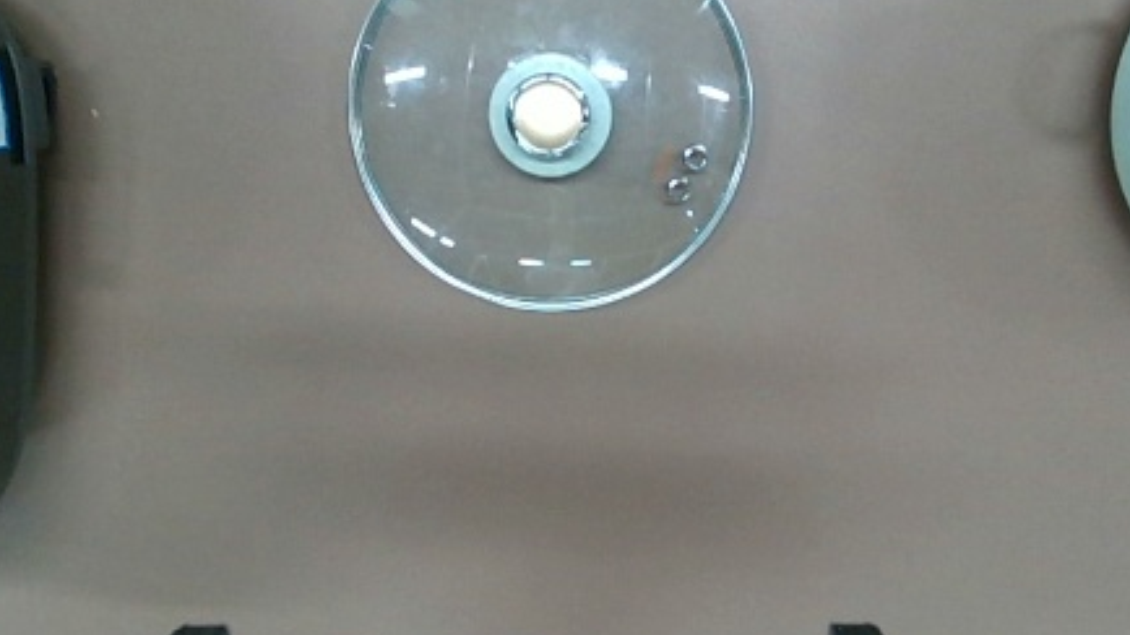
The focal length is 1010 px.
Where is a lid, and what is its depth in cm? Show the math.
Pixel: (451, 123)
Edge pixels: (350, 108), (753, 108)
Size in pixels = 753 - 350 = 403 px
Real size ~ 24.1 cm
Distance = focal length * real size / size in pixels = 1010 * 24.1 / 403 = 60.4 cm
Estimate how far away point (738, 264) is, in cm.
62.0
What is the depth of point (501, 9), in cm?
59.4
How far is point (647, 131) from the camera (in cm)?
60.6
